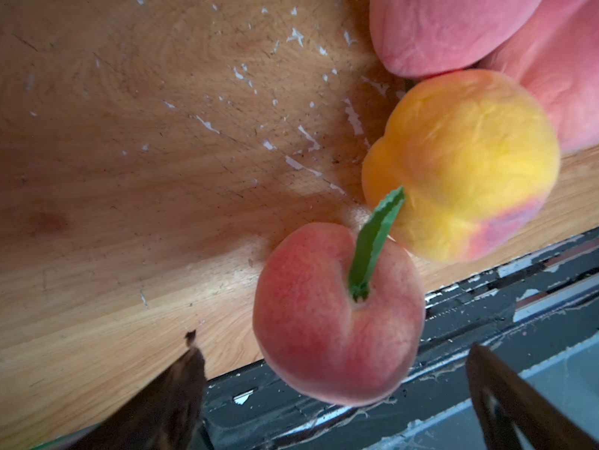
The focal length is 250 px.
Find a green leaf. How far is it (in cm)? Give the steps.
Pixel: (376, 230)
Endpoints: (351, 295), (391, 192)
Size in the image = √((391 - 351)² + (295 - 192)²) = 110 px
Physical size ≈ 4.4 cm
Depth = focal length × physical size / size in the image = 250 × 4.4 / 110 = 10.0 cm
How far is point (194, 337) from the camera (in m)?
0.155
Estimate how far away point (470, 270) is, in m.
0.197
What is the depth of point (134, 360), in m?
0.150
